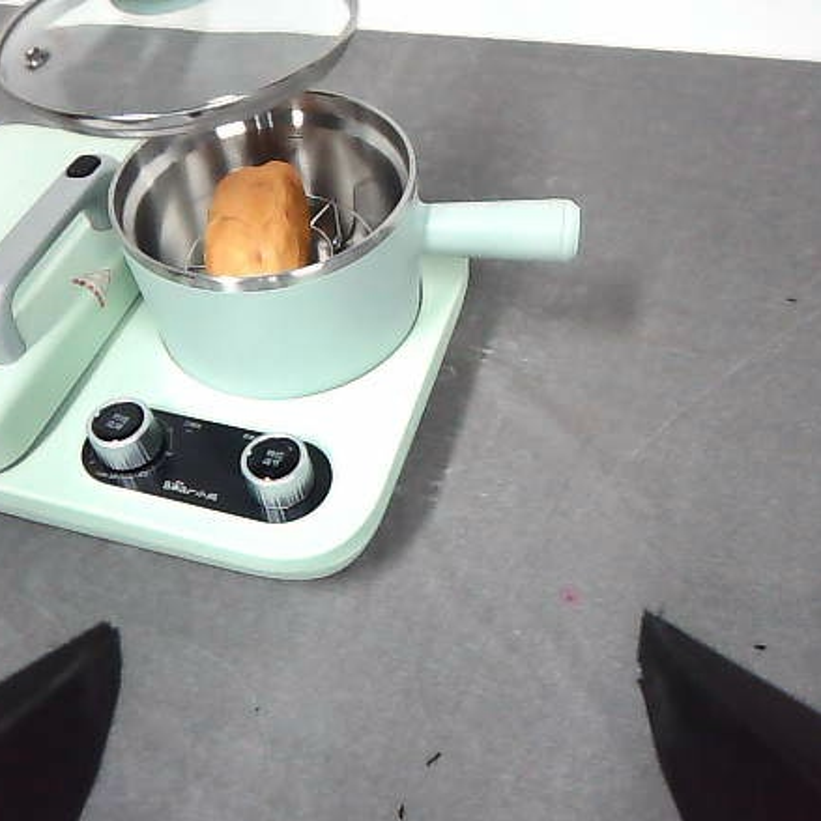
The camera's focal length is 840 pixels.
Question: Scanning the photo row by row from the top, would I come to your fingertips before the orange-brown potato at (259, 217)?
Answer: no

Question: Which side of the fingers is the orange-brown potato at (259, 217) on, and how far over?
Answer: left 5.8 cm

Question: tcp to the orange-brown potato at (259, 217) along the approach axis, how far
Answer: 31.9 cm

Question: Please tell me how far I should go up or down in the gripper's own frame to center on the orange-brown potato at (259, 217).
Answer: up 2.7 cm

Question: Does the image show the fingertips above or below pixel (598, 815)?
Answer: above

